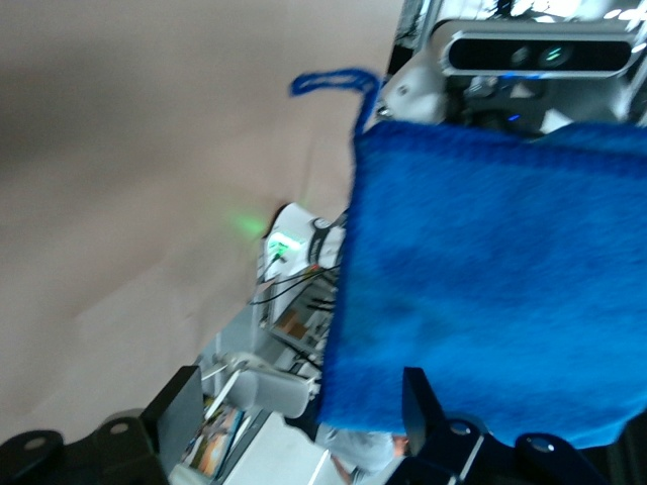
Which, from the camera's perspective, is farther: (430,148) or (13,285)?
(13,285)

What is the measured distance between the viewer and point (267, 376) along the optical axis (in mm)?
1770

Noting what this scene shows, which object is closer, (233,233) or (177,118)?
(177,118)

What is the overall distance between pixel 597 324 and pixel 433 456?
0.13m

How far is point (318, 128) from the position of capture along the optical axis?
108.5 cm

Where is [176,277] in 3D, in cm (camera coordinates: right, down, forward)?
(-28.2, 5.7, 73.3)

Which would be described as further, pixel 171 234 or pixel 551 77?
pixel 171 234

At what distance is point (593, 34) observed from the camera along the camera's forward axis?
7.99 inches

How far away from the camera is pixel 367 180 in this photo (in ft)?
0.54

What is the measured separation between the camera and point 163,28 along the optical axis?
49.9 centimetres

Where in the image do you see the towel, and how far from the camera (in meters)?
[495, 273], 0.173 meters

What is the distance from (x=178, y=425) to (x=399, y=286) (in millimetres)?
104

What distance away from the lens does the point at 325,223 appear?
1076 mm

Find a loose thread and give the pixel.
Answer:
(334, 83)

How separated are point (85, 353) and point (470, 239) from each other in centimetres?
62.2

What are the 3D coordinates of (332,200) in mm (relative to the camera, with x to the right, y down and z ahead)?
(20, -170, 1444)

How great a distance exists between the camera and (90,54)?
42.8cm

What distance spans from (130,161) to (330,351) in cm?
46.6

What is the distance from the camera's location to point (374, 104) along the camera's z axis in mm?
194
